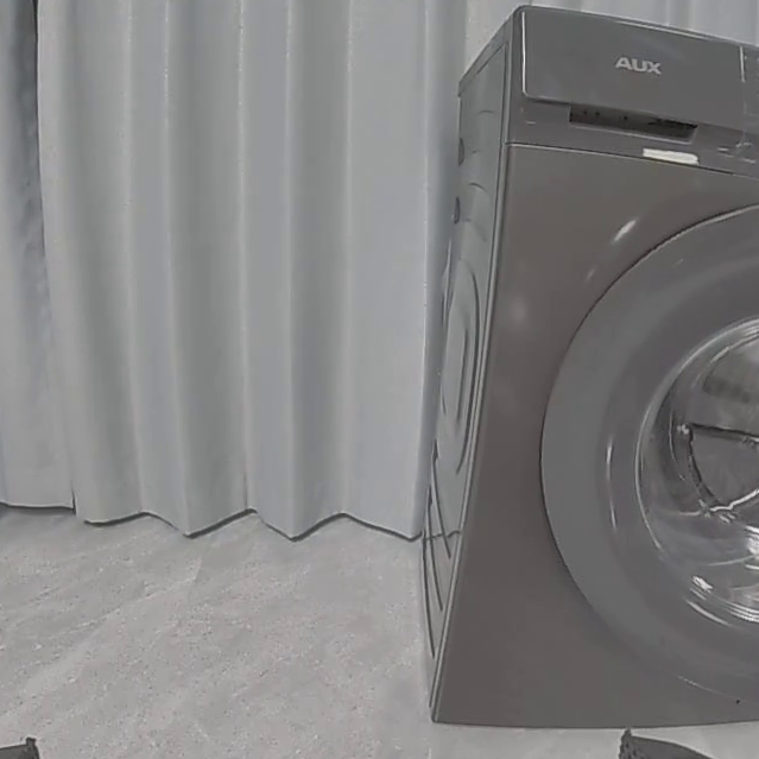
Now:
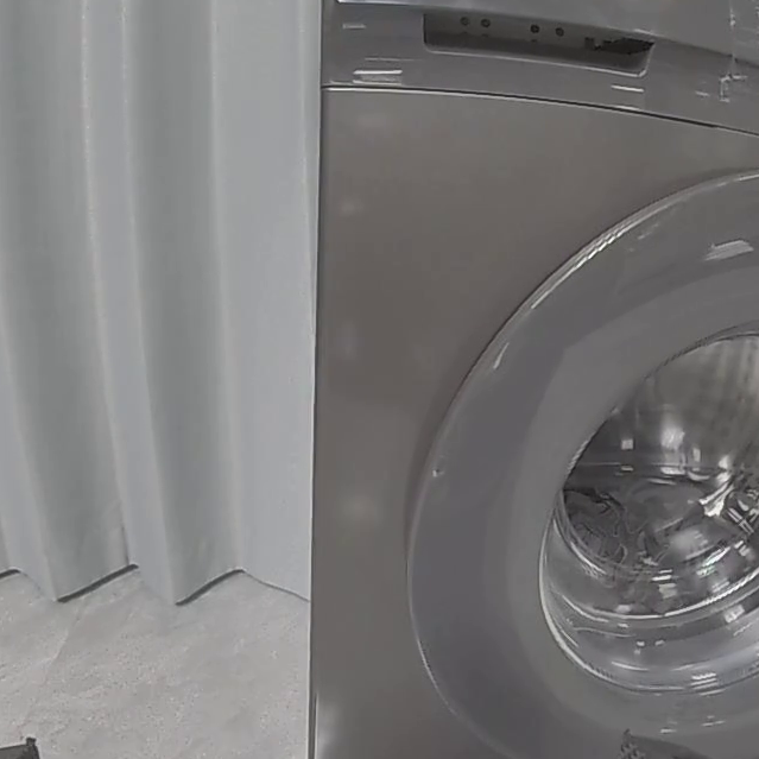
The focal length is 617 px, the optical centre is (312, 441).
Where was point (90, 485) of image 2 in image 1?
[225, 436]
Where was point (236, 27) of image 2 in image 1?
[372, 68]
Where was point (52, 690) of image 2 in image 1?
[197, 603]
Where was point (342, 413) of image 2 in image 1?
[508, 341]
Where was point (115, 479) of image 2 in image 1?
[245, 432]
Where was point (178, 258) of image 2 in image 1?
[319, 248]
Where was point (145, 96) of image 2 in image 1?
[301, 119]
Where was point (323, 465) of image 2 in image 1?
[493, 374]
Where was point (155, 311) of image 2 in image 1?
[299, 290]
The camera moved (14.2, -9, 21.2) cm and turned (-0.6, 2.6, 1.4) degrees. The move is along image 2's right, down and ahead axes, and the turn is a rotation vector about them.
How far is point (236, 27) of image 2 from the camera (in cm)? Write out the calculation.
In image 1: (372, 68)
Lens distortion: too large to triangulate
Depth ~ 70.8 cm
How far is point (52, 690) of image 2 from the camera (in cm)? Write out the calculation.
In image 1: (197, 603)
Lens distortion: too large to triangulate
Depth ~ 83.2 cm
